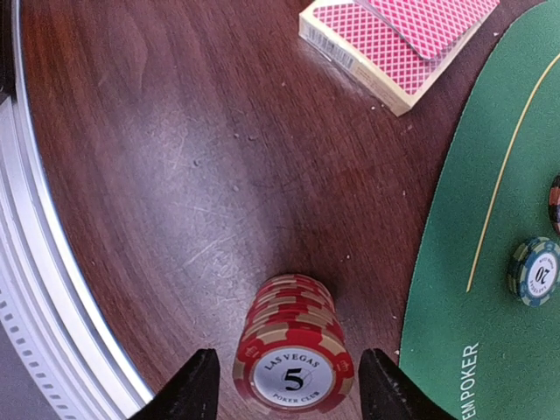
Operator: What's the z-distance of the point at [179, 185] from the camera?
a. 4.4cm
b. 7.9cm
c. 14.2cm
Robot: c
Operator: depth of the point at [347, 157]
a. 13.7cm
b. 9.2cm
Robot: a
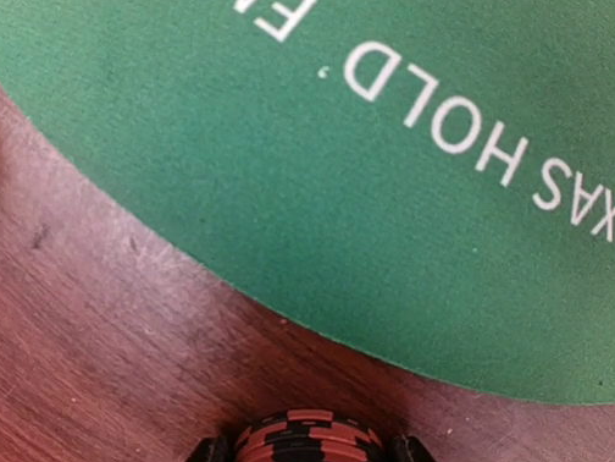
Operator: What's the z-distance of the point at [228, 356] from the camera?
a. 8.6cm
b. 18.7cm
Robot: a
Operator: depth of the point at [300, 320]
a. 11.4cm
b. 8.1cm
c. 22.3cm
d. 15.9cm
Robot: b
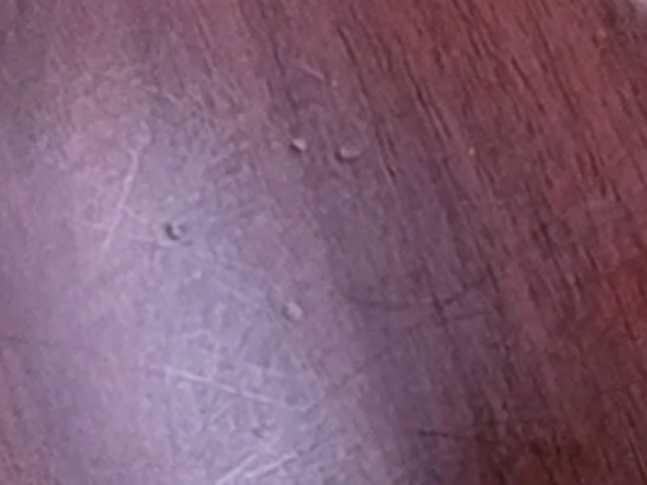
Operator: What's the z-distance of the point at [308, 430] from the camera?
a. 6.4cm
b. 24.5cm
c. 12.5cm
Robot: c
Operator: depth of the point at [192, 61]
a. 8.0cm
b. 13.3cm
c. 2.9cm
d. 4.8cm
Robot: b
